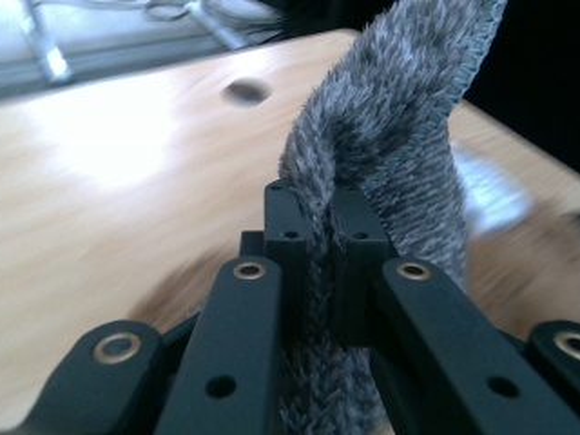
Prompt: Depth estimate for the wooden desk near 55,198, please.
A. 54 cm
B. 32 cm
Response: B.

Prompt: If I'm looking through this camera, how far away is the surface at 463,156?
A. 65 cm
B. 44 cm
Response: B.

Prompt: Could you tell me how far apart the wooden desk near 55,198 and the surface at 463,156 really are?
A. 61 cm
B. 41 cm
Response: B.

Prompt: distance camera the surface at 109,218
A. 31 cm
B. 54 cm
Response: A.

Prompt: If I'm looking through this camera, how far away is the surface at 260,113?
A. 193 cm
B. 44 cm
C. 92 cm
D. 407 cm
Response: B.

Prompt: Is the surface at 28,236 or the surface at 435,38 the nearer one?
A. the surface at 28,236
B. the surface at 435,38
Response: B.

